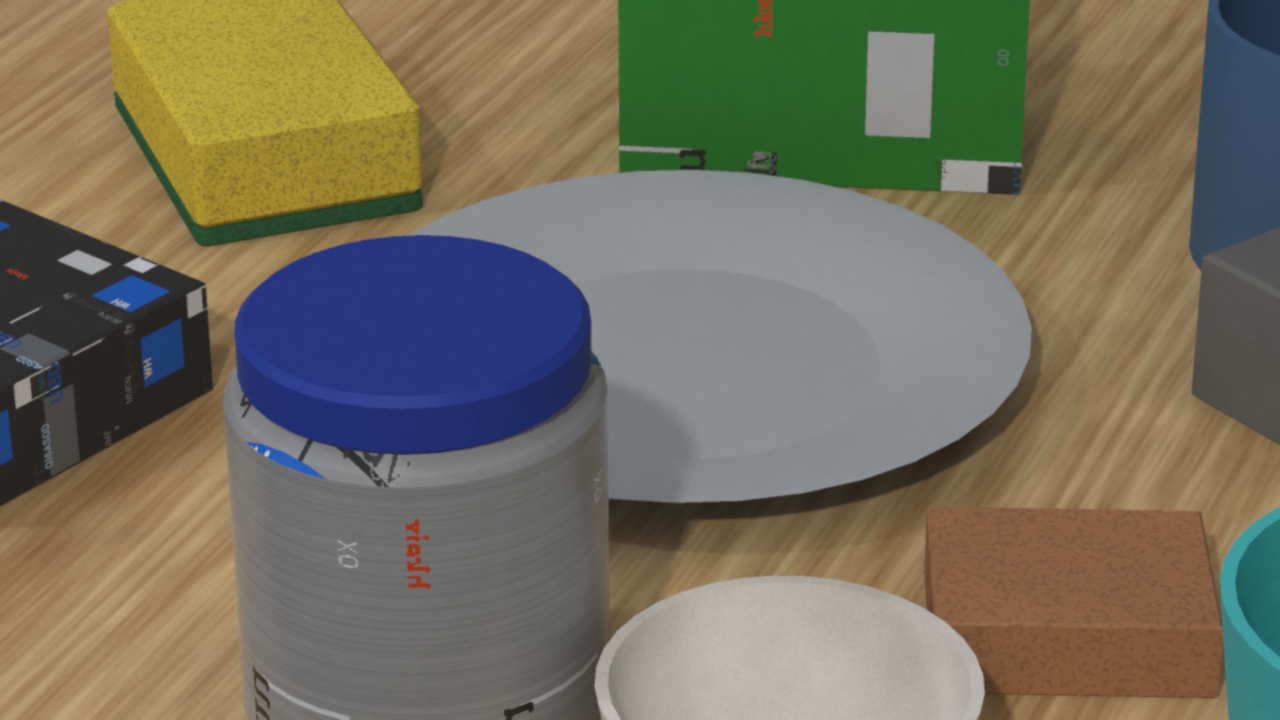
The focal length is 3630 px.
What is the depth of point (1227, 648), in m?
0.725
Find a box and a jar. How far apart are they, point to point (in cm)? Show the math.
Box: pixel (1078, 599), depth ≈ 88.5 cm
Jar: pixel (418, 486), depth ≈ 80.0 cm
Difference across the image ≈ 15.9 cm
Depth difference = 88.5 - 80.0 = 8.5 cm
Total distance = √(difference across the image² + depth difference²) = √(15.9² + 8.5²) = 18.0 cm
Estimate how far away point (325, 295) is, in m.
0.836
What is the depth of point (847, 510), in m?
0.962
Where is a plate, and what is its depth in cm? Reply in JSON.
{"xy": [767, 326], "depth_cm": 104.3}
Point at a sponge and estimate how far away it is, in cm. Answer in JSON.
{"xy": [264, 114], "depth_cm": 109.3}
